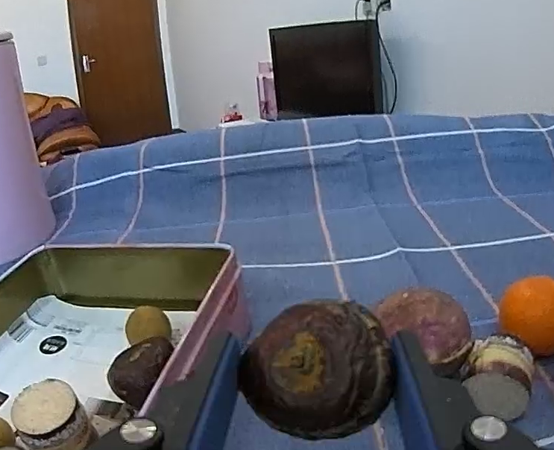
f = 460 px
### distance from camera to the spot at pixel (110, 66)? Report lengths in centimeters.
Approx. 394 cm

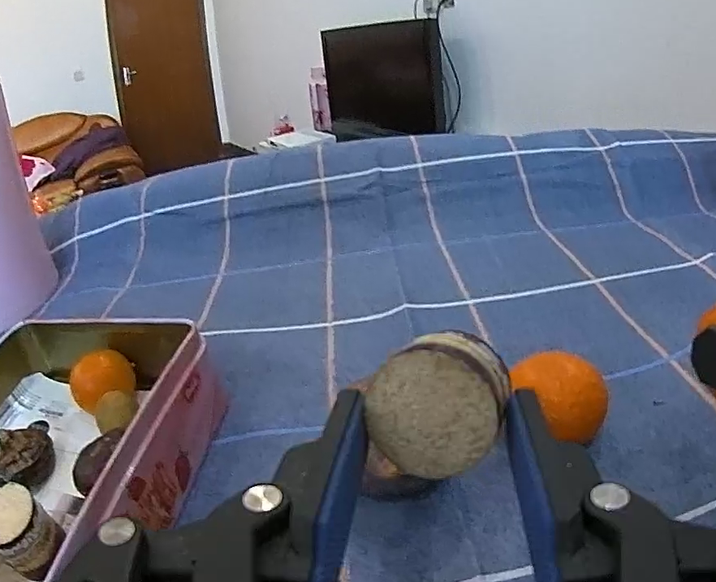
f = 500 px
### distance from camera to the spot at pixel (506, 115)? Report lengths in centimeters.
Approx. 151 cm

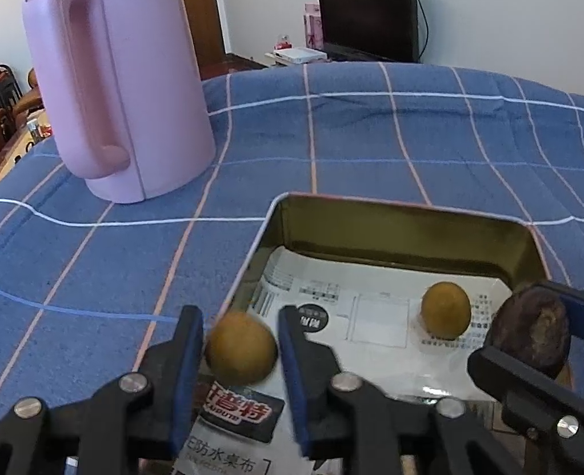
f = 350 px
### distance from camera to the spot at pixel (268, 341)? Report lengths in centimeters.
Approx. 10 cm

